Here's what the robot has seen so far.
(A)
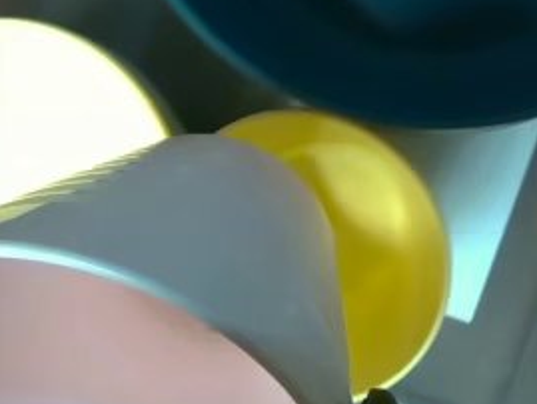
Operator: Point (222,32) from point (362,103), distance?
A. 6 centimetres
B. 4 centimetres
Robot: B
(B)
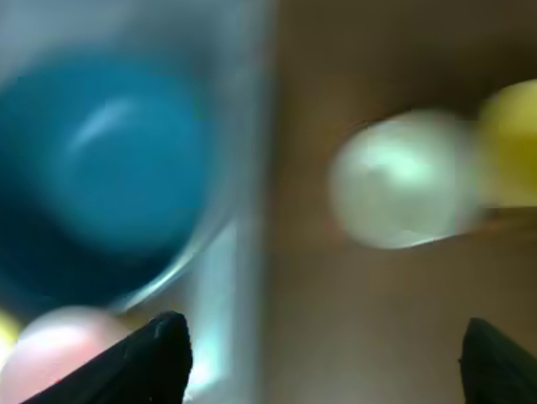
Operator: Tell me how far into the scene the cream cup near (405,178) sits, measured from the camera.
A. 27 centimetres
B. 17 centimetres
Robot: A
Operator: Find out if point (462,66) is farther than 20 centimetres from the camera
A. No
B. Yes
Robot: B
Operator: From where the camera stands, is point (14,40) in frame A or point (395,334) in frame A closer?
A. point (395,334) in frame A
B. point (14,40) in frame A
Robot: A
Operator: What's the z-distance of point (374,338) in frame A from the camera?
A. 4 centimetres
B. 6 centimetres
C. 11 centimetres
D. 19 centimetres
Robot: D
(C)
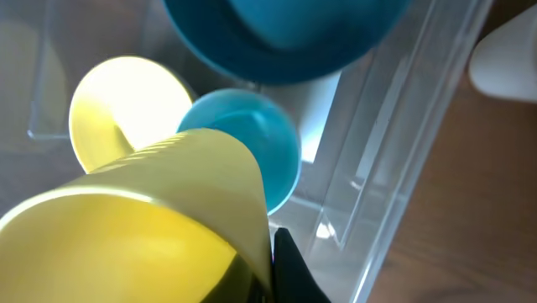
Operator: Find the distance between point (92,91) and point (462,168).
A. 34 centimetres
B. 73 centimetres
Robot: A
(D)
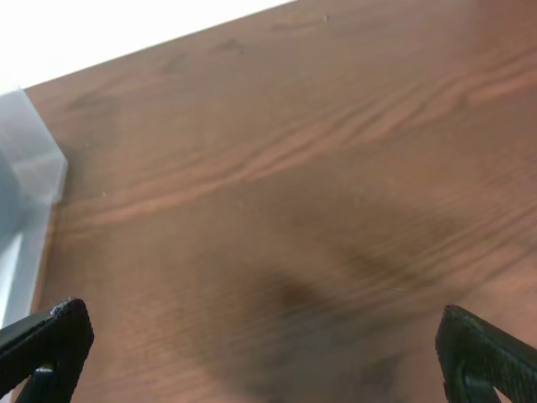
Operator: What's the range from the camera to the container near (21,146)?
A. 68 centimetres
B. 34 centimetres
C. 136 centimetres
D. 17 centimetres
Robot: B
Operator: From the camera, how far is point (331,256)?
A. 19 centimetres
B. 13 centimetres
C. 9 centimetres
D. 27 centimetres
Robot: D
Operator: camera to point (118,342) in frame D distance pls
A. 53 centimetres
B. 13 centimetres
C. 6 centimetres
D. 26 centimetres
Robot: D
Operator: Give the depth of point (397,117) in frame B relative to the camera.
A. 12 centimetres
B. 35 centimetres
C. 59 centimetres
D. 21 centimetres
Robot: B
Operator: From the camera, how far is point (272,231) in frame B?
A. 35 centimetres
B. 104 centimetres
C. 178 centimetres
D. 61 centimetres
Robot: A
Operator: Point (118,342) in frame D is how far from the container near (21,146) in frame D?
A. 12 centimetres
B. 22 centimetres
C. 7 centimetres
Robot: B
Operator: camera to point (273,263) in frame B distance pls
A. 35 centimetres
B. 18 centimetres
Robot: A
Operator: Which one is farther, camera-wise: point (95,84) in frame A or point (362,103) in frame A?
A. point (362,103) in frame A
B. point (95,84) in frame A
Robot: B
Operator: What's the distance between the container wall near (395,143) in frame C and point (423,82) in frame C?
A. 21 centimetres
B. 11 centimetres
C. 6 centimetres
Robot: C
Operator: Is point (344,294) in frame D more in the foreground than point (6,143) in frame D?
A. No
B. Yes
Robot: B
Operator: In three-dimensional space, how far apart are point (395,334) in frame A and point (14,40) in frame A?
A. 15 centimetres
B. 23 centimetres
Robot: A
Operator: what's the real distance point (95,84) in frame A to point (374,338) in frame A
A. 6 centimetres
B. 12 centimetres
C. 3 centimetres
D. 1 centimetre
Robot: B
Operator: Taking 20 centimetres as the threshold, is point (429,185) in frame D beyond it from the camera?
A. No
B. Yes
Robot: B
